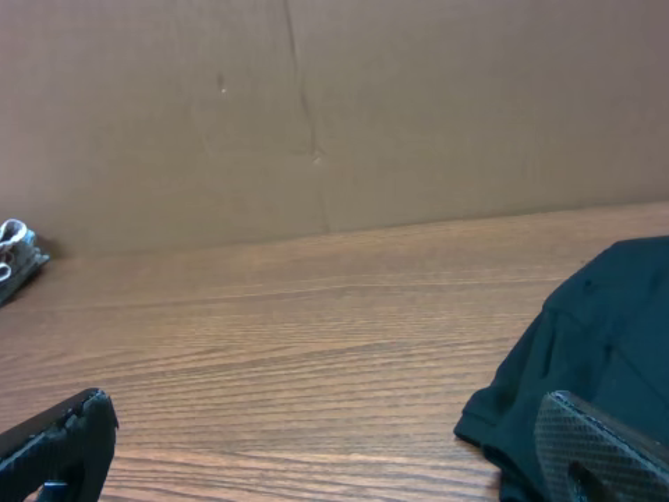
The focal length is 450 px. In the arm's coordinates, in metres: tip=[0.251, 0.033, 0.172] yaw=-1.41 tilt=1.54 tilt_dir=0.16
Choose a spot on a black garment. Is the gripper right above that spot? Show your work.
Black garment: pixel (650, 336)
Where the gripper would land: below the image
Error right in the image ≈ 0.205 m
Error up in the image ≈ 0.188 m
Image right, in the arm's axes = (cos(yaw), sin(yaw)) = (cos(-1.41), sin(-1.41)) = (0.160, -0.987)
Image up, in the arm's axes = (-sin(yaw), cos(yaw)) = (0.987, 0.160)
Move = error right × image right + error up × image up = 0.205 × (0.160, -0.987) + 0.188 × (0.987, 0.160) = (0.218, -0.172) m
Goal = tip + move = (0.251, 0.033) + (0.218, -0.172) = (0.469, -0.139) m
Length of the move = √(0.218² + (-0.172)²) = 0.278 m
Lined up (within 0.02 m)? 0.278 ≥ 0.02, so no
